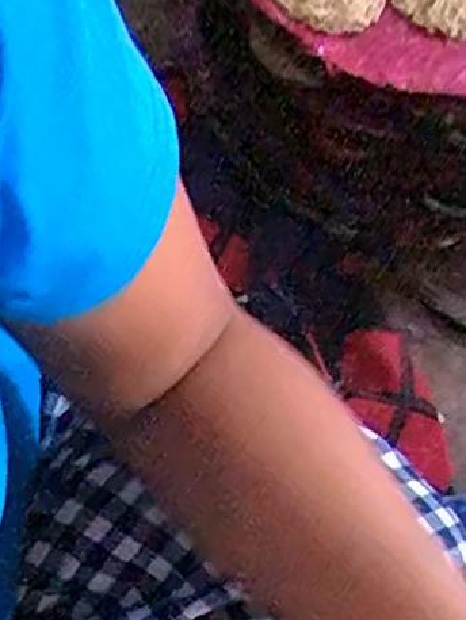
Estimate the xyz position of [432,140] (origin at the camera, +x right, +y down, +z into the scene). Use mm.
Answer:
(122, -101, 553)

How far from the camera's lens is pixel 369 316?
0.66 meters

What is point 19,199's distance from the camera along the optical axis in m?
0.24

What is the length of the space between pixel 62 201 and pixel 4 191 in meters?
0.02

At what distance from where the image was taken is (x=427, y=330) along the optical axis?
650 millimetres

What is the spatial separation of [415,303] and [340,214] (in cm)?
9.4

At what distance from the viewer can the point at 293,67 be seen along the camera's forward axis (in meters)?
0.55

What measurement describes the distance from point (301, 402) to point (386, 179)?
293 millimetres

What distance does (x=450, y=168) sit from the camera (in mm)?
572

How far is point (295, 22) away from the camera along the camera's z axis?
544 millimetres

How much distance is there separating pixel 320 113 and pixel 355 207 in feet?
0.28

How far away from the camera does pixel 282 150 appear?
60.3 cm

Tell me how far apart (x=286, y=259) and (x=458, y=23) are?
0.20 m

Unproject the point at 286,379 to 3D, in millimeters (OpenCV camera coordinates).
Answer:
(21, 28, 344)

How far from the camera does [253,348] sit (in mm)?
350

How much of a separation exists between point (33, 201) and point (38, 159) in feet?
0.04

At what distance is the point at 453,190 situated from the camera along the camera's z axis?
1.959 ft

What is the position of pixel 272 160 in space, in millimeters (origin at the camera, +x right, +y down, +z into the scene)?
(27, -101, 620)
